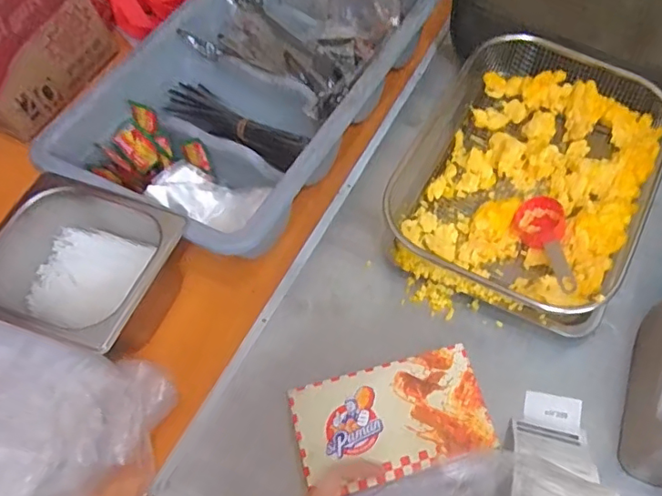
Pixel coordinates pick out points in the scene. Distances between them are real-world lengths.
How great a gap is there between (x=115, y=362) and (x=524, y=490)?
42.2 cm

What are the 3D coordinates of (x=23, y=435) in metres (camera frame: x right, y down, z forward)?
(-0.283, 0.182, 0.561)

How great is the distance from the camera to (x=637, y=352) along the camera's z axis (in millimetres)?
537

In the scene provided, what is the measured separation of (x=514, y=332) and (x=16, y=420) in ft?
1.648

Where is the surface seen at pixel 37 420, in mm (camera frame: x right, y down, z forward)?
(-272, 170, 567)

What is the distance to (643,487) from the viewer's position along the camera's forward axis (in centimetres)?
47.3

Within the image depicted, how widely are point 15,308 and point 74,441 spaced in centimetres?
17.7

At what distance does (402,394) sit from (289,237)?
275 millimetres

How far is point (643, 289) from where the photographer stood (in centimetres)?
59.6

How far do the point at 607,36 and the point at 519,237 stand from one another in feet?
1.313

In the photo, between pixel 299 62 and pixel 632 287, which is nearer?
pixel 632 287

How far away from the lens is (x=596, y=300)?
0.518 m

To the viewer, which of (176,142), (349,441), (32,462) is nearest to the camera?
(349,441)

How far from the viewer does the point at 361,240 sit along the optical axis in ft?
2.185

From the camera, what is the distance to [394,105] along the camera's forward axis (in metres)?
0.769

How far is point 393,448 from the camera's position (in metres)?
0.476

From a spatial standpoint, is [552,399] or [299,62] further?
[299,62]

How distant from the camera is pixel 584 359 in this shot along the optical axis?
552mm

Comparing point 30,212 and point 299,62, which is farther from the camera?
point 299,62

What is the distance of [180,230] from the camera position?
0.606 metres

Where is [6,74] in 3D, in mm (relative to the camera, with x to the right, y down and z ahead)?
(-373, -197, 778)

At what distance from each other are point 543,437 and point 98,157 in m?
0.599

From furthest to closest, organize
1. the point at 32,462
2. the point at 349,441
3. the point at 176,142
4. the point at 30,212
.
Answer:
the point at 176,142
the point at 30,212
the point at 32,462
the point at 349,441
